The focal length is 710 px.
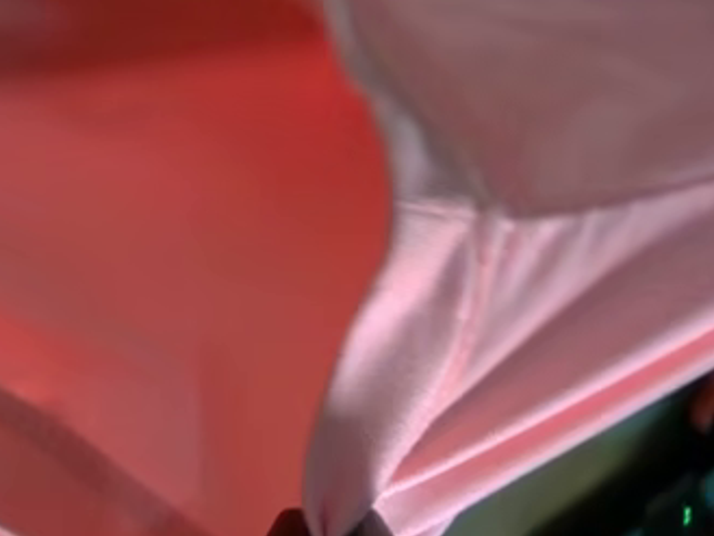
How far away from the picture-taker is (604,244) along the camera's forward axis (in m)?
0.22

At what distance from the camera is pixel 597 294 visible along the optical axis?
218mm

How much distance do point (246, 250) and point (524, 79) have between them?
97 mm

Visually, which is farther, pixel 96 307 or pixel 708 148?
pixel 708 148

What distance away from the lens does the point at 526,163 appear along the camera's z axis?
0.21m

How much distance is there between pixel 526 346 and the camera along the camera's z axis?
200 millimetres

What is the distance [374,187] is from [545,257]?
0.05 meters

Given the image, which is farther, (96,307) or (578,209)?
(578,209)

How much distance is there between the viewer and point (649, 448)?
1.417 feet

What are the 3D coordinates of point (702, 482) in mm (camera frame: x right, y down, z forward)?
(211, 132, 435)

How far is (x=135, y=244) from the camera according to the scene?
0.18 m

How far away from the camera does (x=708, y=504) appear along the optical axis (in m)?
0.43

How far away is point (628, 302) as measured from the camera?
0.22 m

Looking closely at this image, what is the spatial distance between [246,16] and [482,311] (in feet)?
0.33

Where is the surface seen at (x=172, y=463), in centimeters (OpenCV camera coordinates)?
(-5.0, 5.3, 18.5)

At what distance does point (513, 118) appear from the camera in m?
0.21

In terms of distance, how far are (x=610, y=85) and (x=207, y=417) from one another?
158 mm

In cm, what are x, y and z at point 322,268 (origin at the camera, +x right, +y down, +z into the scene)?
(-1.0, 0.0, 19.1)

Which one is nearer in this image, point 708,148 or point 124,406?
point 124,406

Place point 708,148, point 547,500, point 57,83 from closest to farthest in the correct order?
point 57,83 < point 708,148 < point 547,500

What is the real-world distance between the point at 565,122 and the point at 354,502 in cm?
15.4

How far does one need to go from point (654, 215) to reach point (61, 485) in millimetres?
191

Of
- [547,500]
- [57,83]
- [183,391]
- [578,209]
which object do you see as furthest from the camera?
[547,500]
